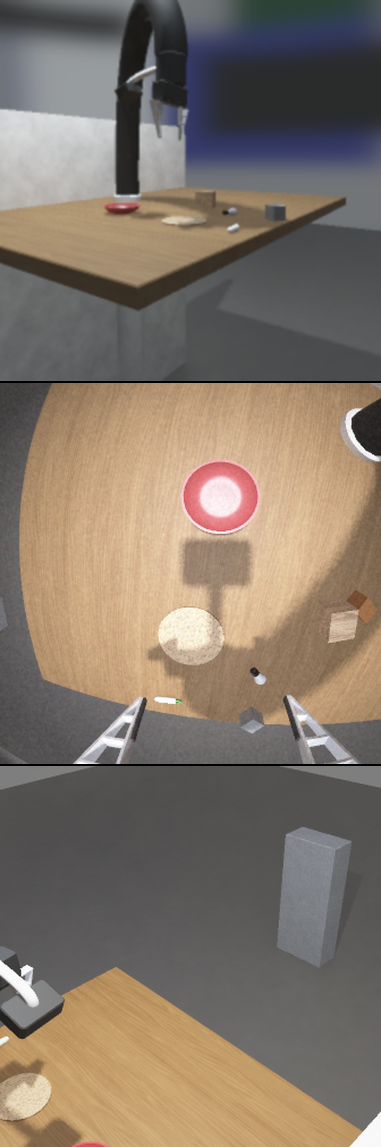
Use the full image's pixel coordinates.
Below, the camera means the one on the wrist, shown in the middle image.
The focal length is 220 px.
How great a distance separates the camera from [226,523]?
0.265m

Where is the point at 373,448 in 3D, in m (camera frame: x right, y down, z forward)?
(0.226, -0.188, 0.184)

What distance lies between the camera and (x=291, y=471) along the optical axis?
24.6cm

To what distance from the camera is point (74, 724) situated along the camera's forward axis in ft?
5.399

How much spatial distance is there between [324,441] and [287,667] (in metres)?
0.362

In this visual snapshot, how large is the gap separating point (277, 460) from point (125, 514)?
8.31 inches

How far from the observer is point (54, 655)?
35.9cm

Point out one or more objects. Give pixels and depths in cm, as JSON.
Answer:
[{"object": "coaster", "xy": [191, 635], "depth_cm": 30.8}, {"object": "bulb", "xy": [257, 675], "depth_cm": 29.9}, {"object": "block", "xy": [363, 605], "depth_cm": 23.3}, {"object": "bowl", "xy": [220, 497], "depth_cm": 26.3}, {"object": "cube", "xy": [337, 620], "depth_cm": 23.4}, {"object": "plug", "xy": [167, 700], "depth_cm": 33.8}]

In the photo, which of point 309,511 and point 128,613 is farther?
point 128,613

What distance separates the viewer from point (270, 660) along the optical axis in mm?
308

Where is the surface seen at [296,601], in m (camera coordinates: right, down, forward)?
(0.151, 0.036, 0.282)

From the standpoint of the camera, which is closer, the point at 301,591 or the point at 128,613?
the point at 301,591

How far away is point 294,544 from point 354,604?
0.129 m

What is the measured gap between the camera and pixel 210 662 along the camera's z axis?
0.320m

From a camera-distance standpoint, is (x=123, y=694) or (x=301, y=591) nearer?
(x=301, y=591)

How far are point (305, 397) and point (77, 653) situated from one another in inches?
22.07

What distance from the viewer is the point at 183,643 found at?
1.027 ft

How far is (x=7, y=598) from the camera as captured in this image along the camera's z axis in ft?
4.507
